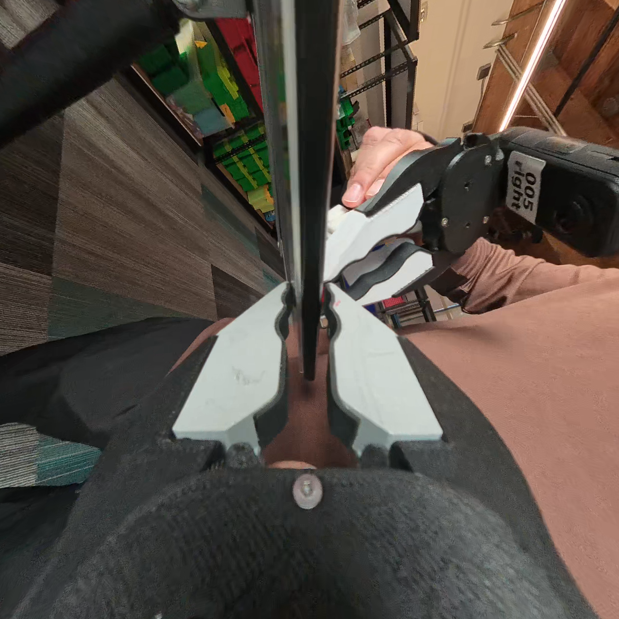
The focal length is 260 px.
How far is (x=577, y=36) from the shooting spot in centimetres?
236.8

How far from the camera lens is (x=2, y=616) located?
0.236m

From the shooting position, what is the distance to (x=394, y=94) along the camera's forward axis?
2.520m

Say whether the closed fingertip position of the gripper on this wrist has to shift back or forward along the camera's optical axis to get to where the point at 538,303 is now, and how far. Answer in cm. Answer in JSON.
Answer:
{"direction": "forward", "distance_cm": 12.0}

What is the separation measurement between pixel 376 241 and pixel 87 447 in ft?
3.744

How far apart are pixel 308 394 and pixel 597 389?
0.201m

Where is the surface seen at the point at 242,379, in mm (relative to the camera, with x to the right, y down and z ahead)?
(-20, 21, 78)

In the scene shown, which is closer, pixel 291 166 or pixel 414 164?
pixel 291 166

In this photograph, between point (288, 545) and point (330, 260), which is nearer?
point (288, 545)

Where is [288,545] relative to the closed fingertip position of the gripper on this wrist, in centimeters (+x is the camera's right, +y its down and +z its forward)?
(-0.3, 5.4, -10.9)

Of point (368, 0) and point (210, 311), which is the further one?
point (368, 0)

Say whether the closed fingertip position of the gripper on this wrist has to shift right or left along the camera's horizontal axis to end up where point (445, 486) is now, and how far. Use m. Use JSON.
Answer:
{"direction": "right", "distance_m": 0.028}

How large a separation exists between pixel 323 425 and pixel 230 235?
2384 millimetres

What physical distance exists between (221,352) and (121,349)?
34.2cm

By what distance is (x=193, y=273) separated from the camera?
1.670 metres

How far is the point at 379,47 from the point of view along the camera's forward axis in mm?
2332

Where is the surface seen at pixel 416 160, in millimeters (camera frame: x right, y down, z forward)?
(62, -87, 151)

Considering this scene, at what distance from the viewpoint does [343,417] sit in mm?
71

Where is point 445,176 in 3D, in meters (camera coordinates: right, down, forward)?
(0.085, -0.083, 0.162)

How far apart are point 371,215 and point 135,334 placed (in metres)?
0.368

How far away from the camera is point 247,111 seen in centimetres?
197.9

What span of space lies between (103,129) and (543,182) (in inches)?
73.97

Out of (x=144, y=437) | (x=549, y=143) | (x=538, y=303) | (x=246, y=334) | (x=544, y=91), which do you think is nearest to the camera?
(x=144, y=437)

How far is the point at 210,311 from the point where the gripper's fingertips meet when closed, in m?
1.692

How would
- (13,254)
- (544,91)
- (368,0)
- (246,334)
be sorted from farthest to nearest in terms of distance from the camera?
(544,91)
(368,0)
(13,254)
(246,334)

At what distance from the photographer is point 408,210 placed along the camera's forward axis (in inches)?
6.56

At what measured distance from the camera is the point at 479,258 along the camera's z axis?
0.351 meters
